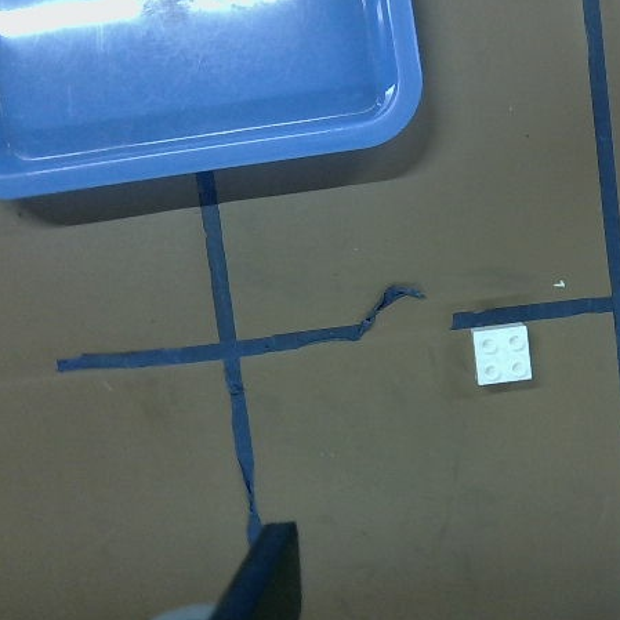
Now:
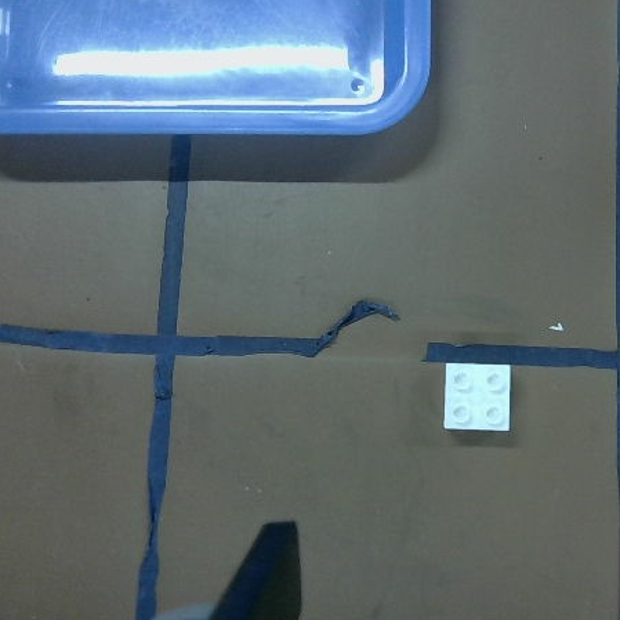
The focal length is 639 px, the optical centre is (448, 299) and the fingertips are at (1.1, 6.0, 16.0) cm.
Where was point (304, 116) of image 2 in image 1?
[314, 137]
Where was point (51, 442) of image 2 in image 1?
[150, 444]
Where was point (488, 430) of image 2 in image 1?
[515, 381]
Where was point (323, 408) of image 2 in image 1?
[374, 380]
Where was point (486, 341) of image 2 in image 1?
[502, 305]
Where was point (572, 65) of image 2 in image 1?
[545, 43]
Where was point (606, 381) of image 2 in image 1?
[606, 323]
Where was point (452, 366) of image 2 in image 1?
[478, 333]
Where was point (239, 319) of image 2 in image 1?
[288, 318]
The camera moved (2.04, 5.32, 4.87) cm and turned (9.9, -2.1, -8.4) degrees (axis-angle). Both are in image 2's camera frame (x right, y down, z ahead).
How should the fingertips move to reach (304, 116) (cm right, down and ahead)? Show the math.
In image 1: (314, 137)
Lens distortion: small
Without the rotation = (314, 137) rotated by (-9.9, 2.1, 8.4) degrees = (358, 236)
Disparity in y = 236 - 116 = 120 px
Pixels from centre = 236 - 299 = -63 px
Depth = (focal length * move down - pixels from centre * move ahead) / disparity = (639 * 5.32 - (-63) * 4.87) / 120 = (3399.48 - (-306.81)) / 120 = 3706.29 / 120 = 30.9 cm
Right of the camera = (x - centre x) * depth / focal length = (304 - 448) * 30.9 / 639 = -7.0 cm
Down from the camera = (y - centre y) * depth / focal length = (116 - 299) * 30.9 / 639 = -8.8 cm
From the fingertips = (right, down, depth) - fingertips = (-7.0, -8.8, 30.9) - (1.1, 6.0, 16.0) = (-8.1, -14.8, 14.9) cm
Between the fingers? no
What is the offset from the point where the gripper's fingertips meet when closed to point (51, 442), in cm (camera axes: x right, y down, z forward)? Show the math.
In image 1: (150, 444)
Lens distortion: small
Without the rotation = (150, 444) rotated by (-9.9, 2.1, 8.4) degrees = (137, 516)
Disparity in x = 137 - 51 = 86 px
Pixels from centre = 137 - 448 = -311 px
Depth = (focal length * move right - pixels from centre * move ahead) / disparity = (639 * 2.04 - (-311) * 4.87) / 86 = (1303.56 - (-1514.57)) / 86 = 2818.13 / 86 = 32.8 cm
Right of the camera = (x - centre x) * depth / focal length = (51 - 448) * 32.8 / 639 = -20.4 cm
Down from the camera = (y - centre y) * depth / focal length = (442 - 299) * 32.8 / 639 = 7.3 cm
From the fingertips = (right, down, depth) - fingertips = (-20.4, 7.3, 32.8) - (1.1, 6.0, 16.0) = (-21.5, 1.3, 16.8) cm
Between the fingers? no
